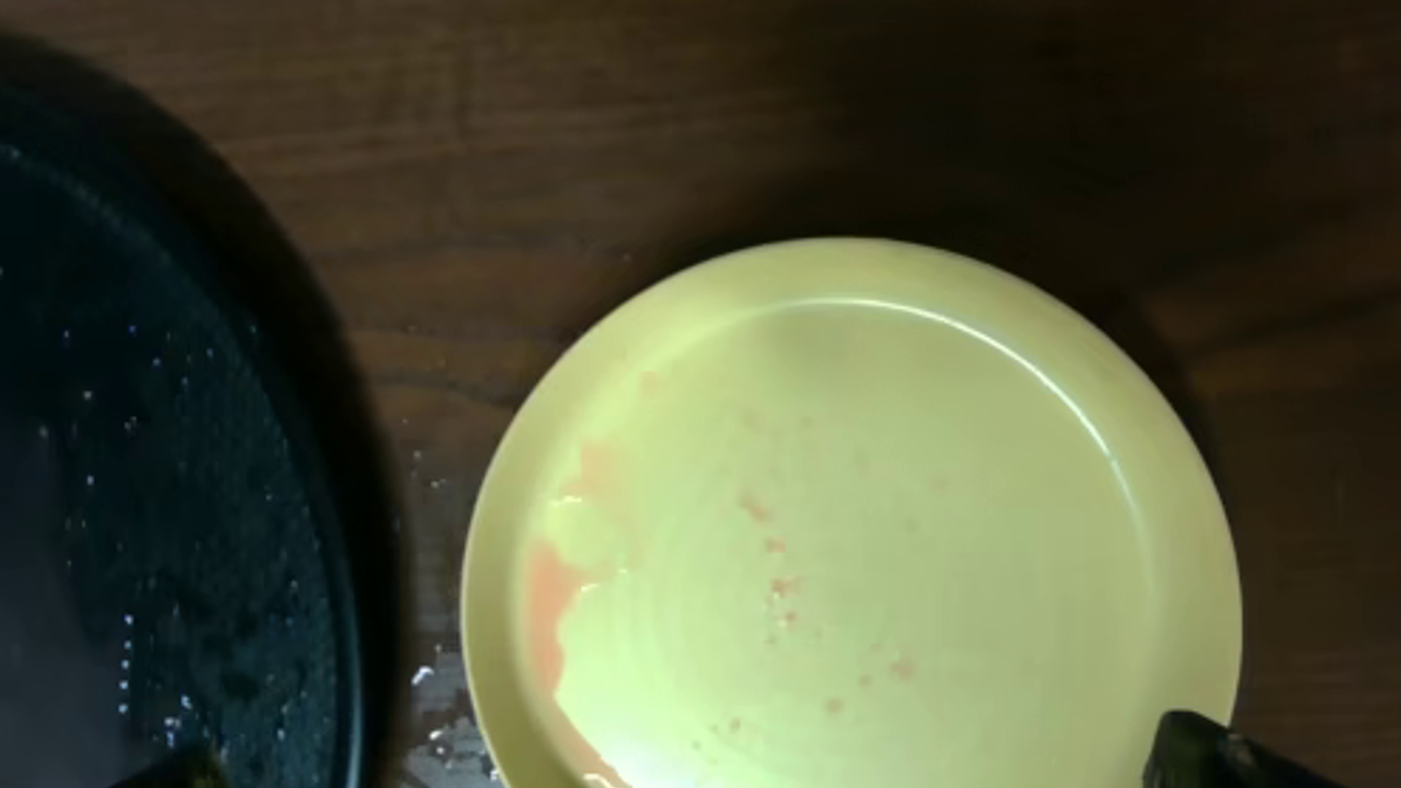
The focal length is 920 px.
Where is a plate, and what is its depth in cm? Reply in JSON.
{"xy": [852, 582], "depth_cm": 24.4}
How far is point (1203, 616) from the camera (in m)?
0.219
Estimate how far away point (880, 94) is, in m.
0.246
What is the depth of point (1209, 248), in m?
0.237
